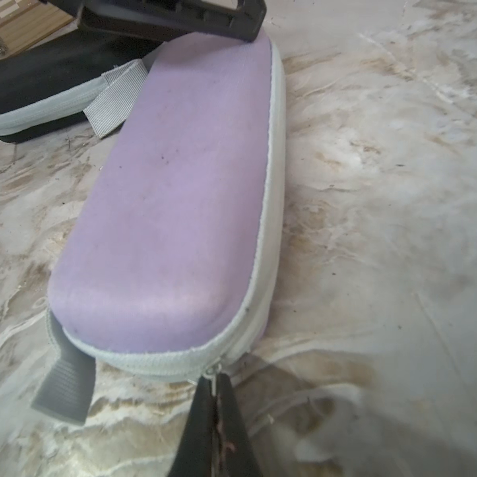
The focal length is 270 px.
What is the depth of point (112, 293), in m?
0.08
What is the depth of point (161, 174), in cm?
10.4
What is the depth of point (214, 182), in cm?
9.6
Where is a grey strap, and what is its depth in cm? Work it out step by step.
Pixel: (106, 111)
Endpoints: (95, 133), (133, 60)
Span in pixels = √((133 - 95)² + (133 - 60)²) = 82 px
Physical span ≈ 5.5 cm
Distance from the camera = focal length × physical span / span in pixels = 270 × 5.5 / 82 = 18.1 cm
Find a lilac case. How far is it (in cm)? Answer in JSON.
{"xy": [162, 280], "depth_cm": 7.8}
